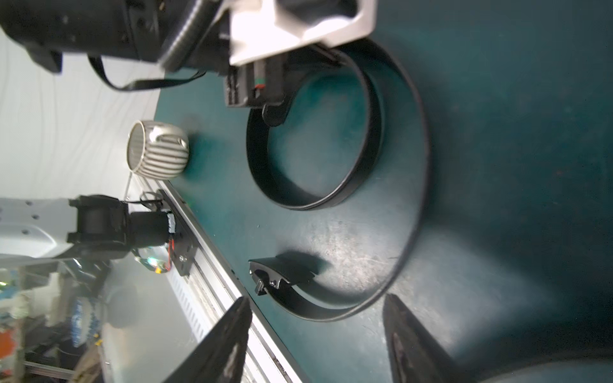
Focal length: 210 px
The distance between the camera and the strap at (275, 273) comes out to 21.3 centimeters.
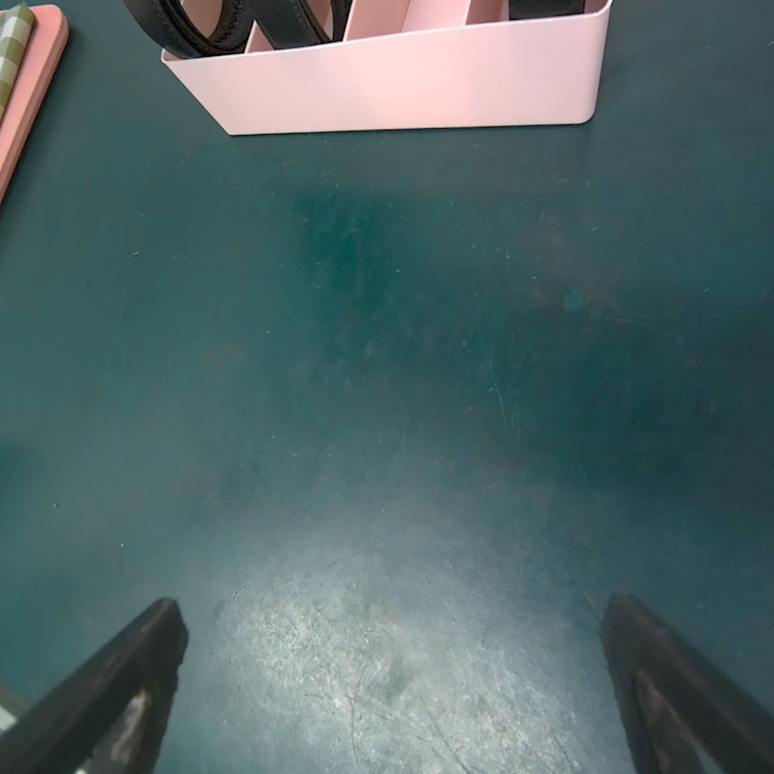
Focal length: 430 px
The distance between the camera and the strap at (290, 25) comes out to 26.2 centimeters.
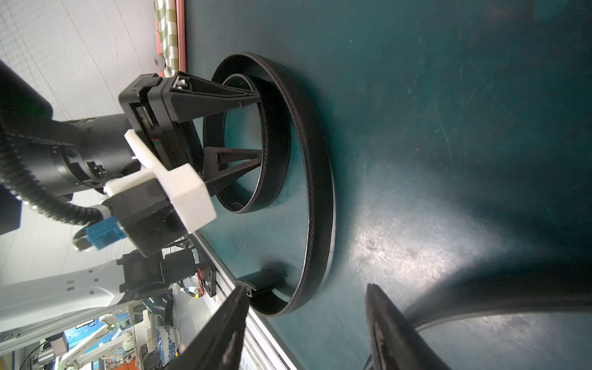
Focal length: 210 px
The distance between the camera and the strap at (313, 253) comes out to 18.3 centimeters.
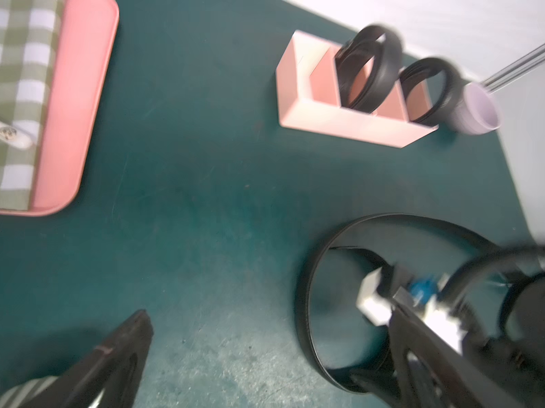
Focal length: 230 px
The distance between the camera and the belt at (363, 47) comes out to 33.6 centimeters.
